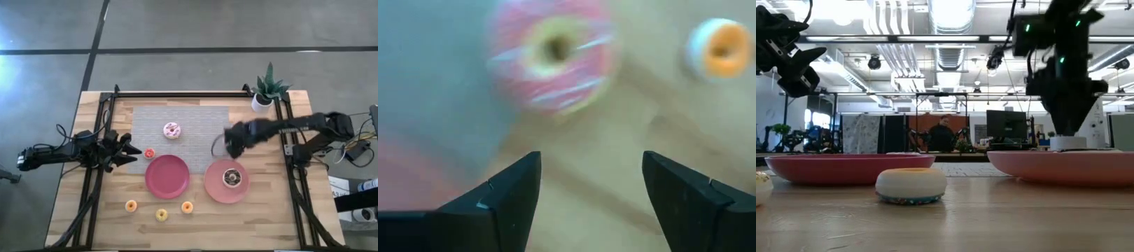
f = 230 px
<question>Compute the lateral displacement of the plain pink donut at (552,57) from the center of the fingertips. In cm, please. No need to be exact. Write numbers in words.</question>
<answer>three centimetres to the left</answer>
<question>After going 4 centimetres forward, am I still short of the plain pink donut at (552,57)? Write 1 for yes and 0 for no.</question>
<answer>1</answer>
